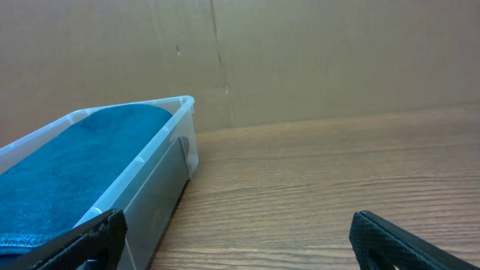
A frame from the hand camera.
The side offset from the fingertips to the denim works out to 8 in to the left.
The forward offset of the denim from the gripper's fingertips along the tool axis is 6 in.
